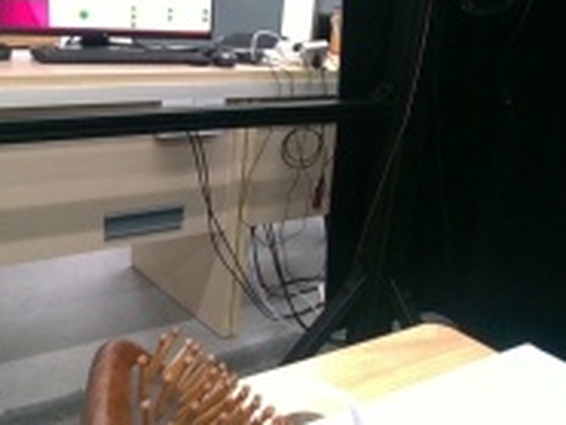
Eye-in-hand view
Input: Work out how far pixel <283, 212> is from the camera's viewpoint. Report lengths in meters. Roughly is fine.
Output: 1.79 m, roughly.
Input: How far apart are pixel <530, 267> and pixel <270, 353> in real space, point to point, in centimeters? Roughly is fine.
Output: approx 66 cm
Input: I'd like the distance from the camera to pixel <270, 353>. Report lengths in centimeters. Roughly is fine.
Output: Approximately 175 cm.
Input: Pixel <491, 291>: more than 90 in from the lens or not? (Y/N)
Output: N.
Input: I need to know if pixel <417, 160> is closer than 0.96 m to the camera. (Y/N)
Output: N.
